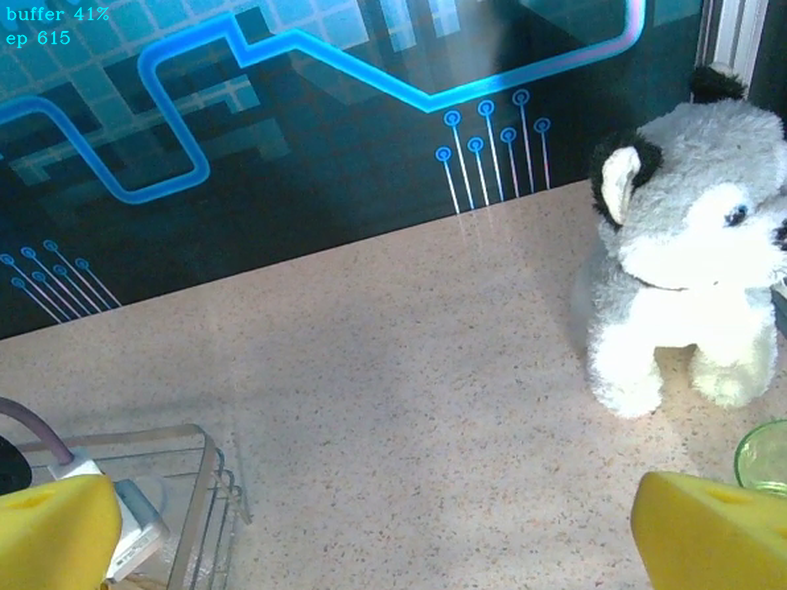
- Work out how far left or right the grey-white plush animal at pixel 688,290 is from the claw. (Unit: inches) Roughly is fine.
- right by 8 in
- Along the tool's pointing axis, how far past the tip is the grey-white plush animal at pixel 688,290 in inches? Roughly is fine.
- 9 in
